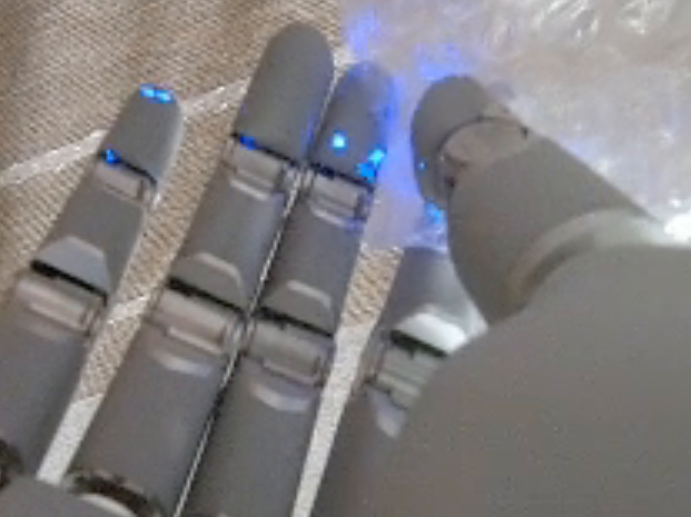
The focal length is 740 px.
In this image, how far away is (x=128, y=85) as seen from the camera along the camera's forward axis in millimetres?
483

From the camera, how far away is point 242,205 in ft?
0.41

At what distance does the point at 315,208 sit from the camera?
12.6 centimetres

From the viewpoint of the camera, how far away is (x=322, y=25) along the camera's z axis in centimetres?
46.8
